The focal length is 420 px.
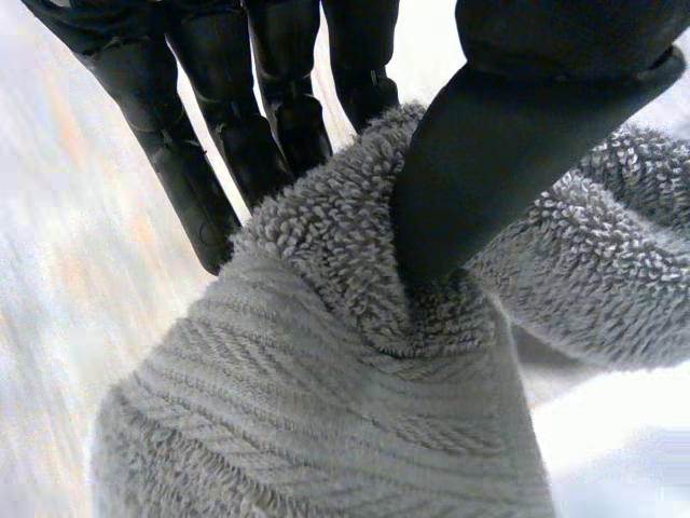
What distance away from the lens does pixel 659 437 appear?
481 millimetres

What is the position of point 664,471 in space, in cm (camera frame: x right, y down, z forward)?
(32.7, 21.4, 43.0)

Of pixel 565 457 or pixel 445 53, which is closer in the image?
pixel 565 457

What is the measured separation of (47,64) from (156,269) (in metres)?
0.299

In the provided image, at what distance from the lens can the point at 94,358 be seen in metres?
0.507

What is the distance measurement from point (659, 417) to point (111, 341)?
679 mm

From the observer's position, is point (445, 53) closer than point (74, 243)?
No

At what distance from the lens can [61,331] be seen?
19.83 inches

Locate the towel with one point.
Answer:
[323, 379]

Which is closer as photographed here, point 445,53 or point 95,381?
point 95,381

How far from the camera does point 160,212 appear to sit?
21.33 inches

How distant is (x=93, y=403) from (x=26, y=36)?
471 millimetres

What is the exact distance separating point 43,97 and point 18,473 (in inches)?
17.80

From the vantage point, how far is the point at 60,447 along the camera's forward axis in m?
0.489

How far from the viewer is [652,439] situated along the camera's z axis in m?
0.481

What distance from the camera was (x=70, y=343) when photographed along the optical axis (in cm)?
50.4

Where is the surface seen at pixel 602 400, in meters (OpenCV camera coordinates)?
(0.368, 0.199, 0.603)

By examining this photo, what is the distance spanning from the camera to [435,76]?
0.653m
